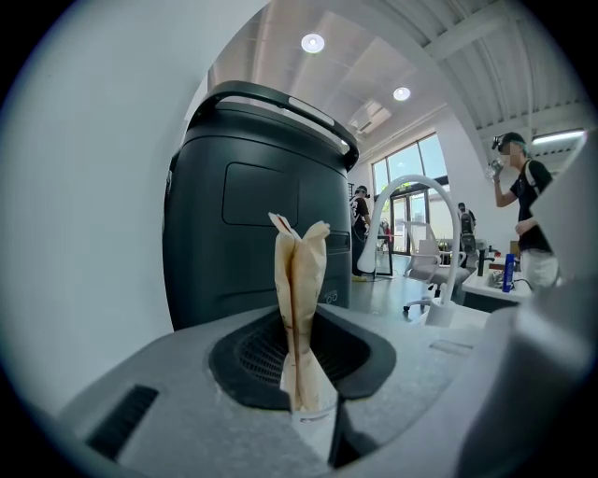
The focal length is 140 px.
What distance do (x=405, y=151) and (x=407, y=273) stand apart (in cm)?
567.7

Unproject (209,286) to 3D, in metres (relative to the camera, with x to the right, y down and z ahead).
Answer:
(-0.166, 0.093, 0.230)

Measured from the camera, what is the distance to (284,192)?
29.8cm

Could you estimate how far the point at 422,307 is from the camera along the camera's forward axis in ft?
3.644

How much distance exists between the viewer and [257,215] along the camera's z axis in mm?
270

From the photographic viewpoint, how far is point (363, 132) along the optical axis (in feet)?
15.226

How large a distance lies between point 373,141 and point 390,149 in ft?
2.463

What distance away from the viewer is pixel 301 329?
0.279 feet

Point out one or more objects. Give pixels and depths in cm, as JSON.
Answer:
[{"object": "tan paper wrapper", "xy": [299, 280], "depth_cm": 8.4}]

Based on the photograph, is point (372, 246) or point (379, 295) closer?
point (372, 246)

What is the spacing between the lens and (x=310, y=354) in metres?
0.089

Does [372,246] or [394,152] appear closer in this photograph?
[372,246]

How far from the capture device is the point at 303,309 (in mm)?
85

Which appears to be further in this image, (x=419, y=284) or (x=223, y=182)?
(x=419, y=284)

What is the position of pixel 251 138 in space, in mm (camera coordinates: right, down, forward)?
(-100, -208, 258)

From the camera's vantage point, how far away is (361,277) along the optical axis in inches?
86.41

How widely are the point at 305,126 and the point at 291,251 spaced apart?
0.389 meters

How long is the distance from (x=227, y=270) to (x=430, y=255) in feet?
5.047
